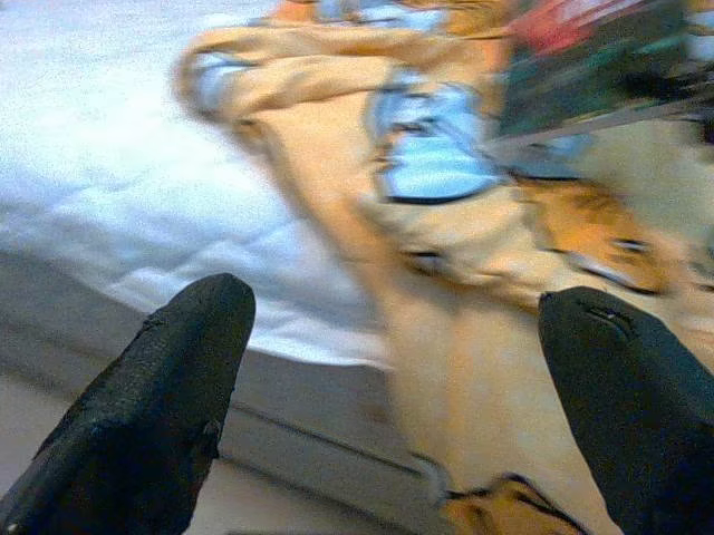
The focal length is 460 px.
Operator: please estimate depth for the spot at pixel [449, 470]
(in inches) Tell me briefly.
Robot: 14 in from the camera.
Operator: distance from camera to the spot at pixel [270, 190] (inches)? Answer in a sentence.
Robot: The camera is 17 in from the spot at pixel [270, 190].
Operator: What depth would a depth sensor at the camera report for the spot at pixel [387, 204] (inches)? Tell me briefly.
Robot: Roughly 12 in.
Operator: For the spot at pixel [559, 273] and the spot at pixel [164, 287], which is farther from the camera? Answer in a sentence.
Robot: The farther one is the spot at pixel [164, 287].
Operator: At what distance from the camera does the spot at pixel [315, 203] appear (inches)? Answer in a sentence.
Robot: It's roughly 15 in from the lens.
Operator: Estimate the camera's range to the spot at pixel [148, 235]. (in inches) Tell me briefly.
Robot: Depth: 18 in.
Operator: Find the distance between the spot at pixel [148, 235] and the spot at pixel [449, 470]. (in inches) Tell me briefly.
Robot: 14 in or so.
